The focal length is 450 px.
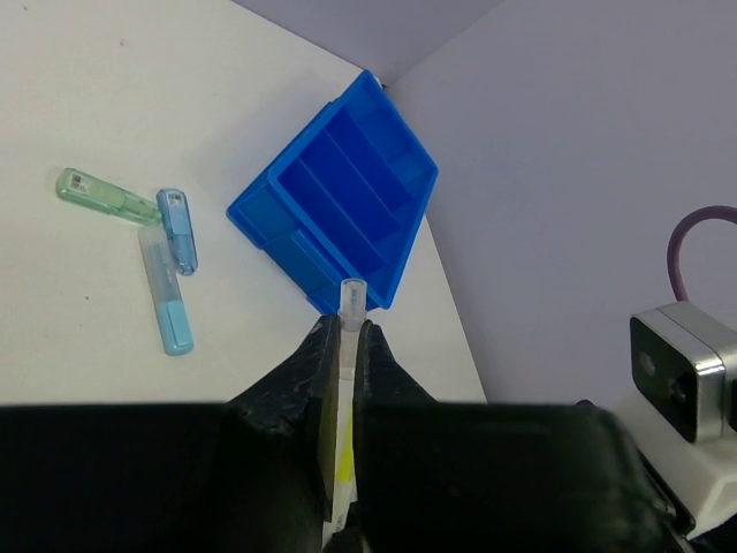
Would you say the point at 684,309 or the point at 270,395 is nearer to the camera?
the point at 270,395

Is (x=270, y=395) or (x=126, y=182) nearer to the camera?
(x=270, y=395)

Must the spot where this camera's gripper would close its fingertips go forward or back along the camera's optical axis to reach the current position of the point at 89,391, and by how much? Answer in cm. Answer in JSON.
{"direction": "forward", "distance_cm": 18.3}

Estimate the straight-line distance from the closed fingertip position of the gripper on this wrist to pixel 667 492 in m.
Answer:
0.138

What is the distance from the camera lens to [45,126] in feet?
1.223

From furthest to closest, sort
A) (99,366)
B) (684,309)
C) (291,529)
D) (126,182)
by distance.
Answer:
(126,182) > (99,366) > (684,309) > (291,529)

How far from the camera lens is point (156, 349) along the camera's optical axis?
38.2cm

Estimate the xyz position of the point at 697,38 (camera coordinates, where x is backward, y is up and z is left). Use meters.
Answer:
(-0.627, 0.339, -0.460)

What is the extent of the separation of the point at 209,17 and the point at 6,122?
320mm

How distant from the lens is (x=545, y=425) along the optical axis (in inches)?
1.30

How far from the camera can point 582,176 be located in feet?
2.371

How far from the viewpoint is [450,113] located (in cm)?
85.7

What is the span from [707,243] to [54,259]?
77.1 centimetres

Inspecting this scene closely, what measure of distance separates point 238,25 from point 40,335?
1.619 feet

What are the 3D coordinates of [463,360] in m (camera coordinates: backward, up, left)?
(-0.781, -0.137, -0.164)

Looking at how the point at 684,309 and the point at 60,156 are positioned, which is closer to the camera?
the point at 684,309

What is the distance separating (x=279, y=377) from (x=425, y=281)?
2.251 feet

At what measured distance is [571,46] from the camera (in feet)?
2.374

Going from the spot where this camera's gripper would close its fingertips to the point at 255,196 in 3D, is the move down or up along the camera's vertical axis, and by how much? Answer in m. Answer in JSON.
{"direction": "up", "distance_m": 0.103}

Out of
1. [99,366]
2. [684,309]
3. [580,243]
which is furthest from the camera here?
[580,243]

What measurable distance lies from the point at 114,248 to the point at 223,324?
11.9cm

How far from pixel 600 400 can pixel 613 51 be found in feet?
1.790

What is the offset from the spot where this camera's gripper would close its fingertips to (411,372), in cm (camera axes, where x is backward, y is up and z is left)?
(-50.1, -11.6, -6.8)

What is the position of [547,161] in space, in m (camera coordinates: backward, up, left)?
(-0.754, 0.199, -0.300)

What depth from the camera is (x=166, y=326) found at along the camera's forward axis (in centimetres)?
38.5

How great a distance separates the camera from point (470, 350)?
2.724 ft

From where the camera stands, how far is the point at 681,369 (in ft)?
0.536
